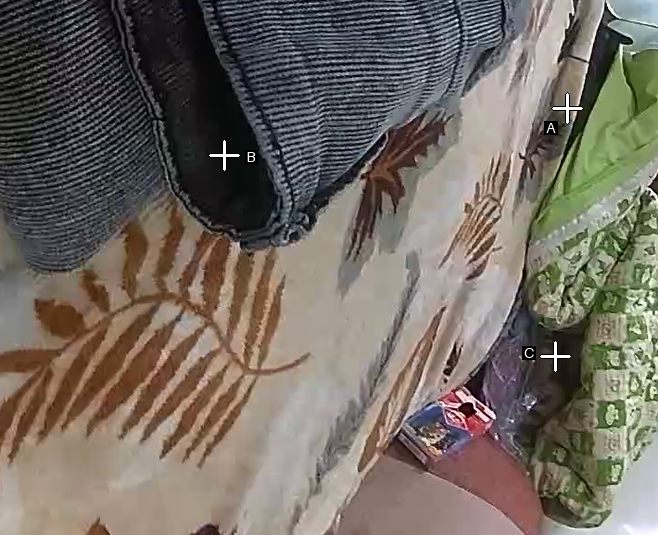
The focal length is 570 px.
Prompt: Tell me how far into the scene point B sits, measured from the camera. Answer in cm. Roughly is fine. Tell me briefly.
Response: Looks like 12 cm.

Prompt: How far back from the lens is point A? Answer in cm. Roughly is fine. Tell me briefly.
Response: Around 63 cm.

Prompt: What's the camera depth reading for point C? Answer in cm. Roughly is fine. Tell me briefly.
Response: The camera is 72 cm from point C.

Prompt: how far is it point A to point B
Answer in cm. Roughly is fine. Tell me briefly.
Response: 62 cm

